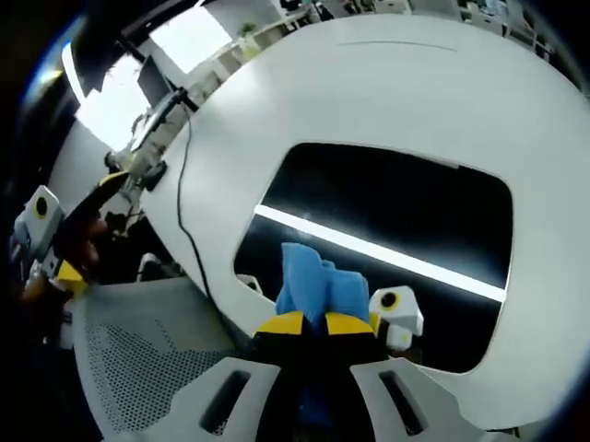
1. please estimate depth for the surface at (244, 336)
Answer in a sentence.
From the viewpoint of this photo, the surface at (244, 336) is 14.9 cm away.
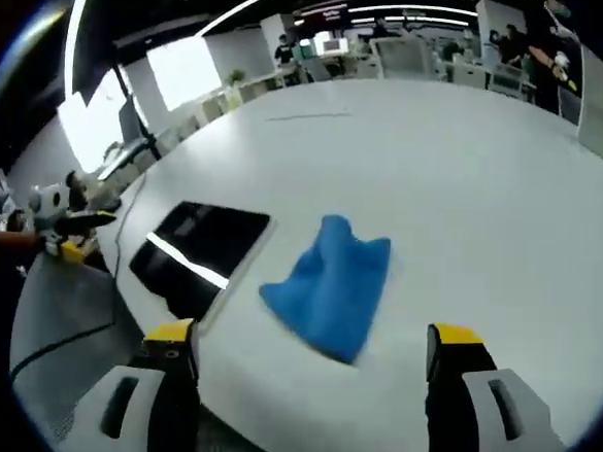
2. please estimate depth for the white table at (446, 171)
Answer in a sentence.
From the viewpoint of this photo, the white table at (446, 171) is 24.0 cm away.
